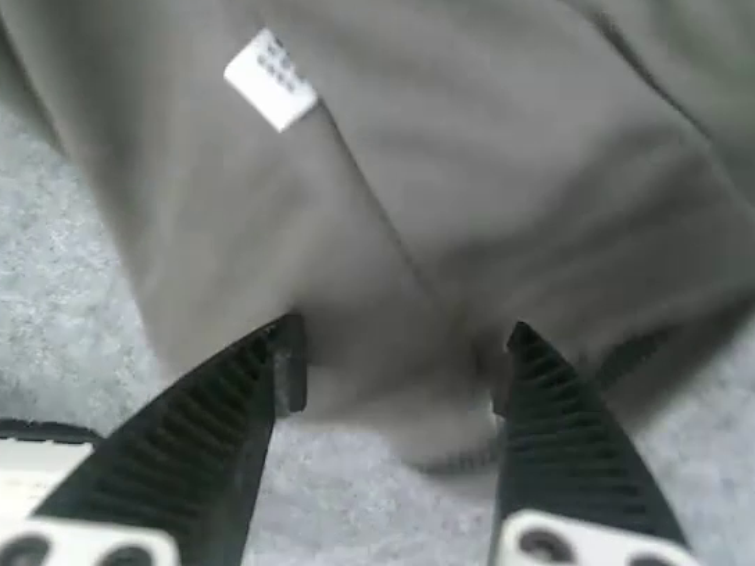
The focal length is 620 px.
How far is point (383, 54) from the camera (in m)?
0.136
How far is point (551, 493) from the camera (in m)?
0.083
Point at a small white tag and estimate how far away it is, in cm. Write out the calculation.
Pixel: (268, 79)
Edge pixels: (243, 50), (305, 113)
Size in pixels = sqrt((305 - 243)^2 + (113 - 50)^2) = 88 px
Actual size: about 2.0 cm
Depth = focal length * actual size / size in pixels = 620 * 2.0 / 88 = 14.1 cm
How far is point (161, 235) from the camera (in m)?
0.169
